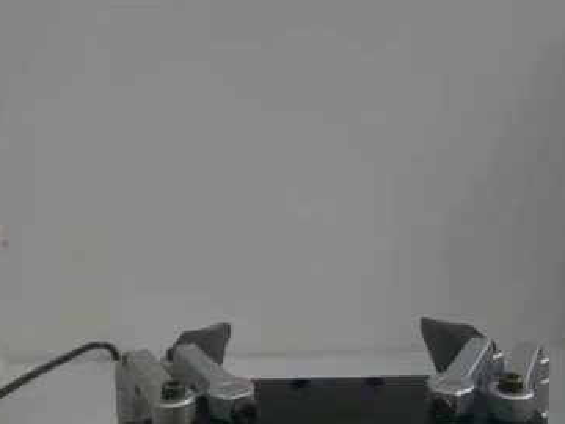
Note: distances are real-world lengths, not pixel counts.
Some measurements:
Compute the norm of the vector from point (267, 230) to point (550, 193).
~32.5 centimeters

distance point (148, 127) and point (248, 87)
~11.3 centimeters

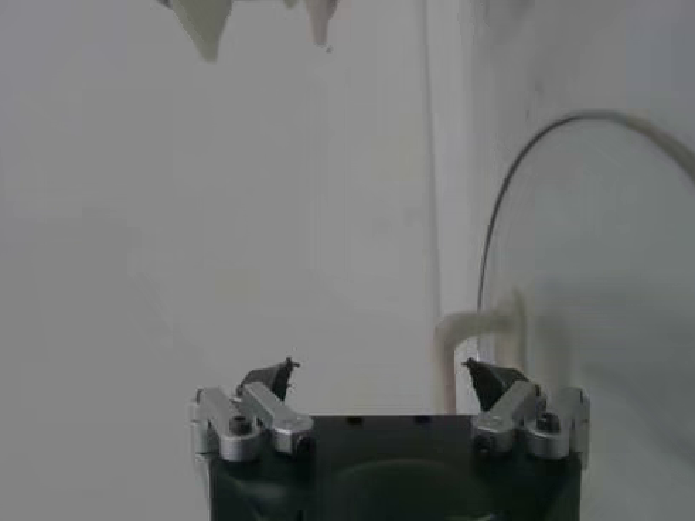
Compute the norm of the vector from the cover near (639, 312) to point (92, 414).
~52.7 centimeters

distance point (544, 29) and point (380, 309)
~35.6 centimeters

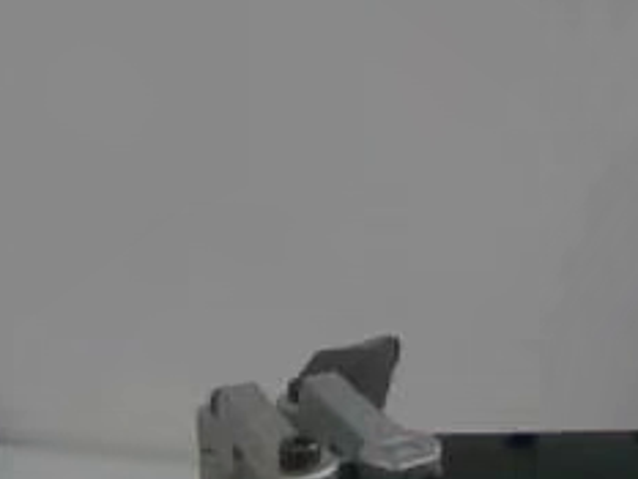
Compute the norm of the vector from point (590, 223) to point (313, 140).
~17.1 centimeters

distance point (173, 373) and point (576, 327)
~23.4 centimeters

